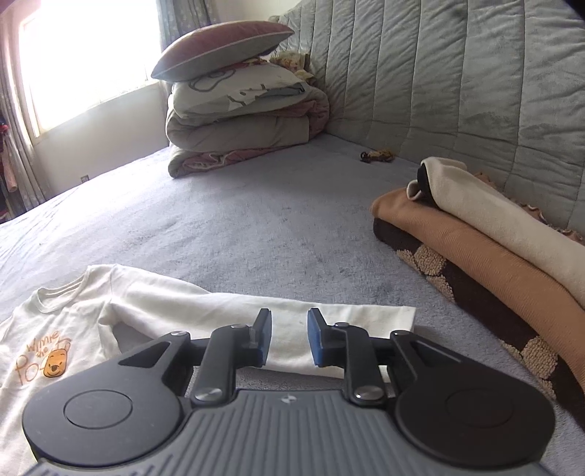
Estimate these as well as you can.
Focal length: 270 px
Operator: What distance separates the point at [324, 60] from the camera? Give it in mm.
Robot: 801 mm
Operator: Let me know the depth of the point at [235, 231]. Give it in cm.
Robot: 45 cm
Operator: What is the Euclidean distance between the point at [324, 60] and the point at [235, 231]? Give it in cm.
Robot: 77 cm
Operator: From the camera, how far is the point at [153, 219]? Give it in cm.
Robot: 55 cm
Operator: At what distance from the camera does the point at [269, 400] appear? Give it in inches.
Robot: 2 in
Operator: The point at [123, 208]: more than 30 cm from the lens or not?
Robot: yep
